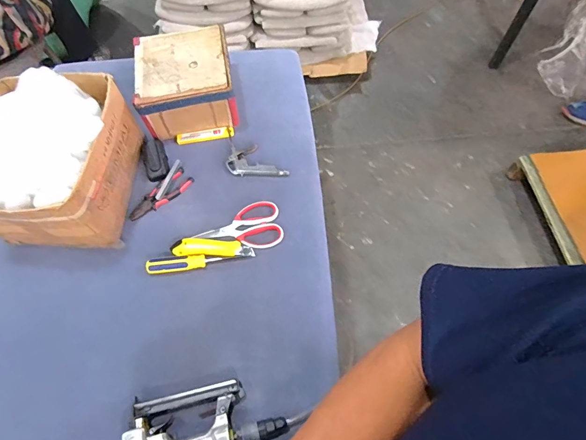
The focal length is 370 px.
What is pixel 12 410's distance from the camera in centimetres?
60.4

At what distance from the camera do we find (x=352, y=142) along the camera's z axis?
174.7cm

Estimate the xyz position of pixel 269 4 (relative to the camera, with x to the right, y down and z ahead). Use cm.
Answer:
(-10.6, -94.2, 154.2)

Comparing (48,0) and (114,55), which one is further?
(114,55)

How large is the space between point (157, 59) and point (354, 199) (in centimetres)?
104.7

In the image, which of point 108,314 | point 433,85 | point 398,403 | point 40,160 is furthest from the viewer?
point 433,85

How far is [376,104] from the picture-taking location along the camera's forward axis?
1.784m

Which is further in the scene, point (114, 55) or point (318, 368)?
point (114, 55)

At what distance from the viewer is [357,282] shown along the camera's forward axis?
149.1cm

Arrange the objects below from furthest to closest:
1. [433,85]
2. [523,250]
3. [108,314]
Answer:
[433,85] → [523,250] → [108,314]

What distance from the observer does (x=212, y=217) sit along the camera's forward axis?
0.763 m

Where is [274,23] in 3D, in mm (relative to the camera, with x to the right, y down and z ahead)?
(-88, -907, 1638)

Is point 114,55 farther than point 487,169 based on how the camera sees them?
Yes

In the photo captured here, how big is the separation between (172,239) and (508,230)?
1.348m

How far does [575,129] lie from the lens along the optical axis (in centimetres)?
176.4

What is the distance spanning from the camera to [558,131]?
5.791 ft

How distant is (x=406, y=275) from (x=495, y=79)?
3.653 ft

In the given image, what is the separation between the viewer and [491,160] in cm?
174.9

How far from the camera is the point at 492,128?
1802 millimetres

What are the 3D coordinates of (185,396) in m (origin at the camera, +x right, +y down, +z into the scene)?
(-0.180, 0.291, 0.614)

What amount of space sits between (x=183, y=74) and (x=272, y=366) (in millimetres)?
617

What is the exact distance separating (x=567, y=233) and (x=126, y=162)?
4.861 ft

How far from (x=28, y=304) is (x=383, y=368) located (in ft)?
2.193
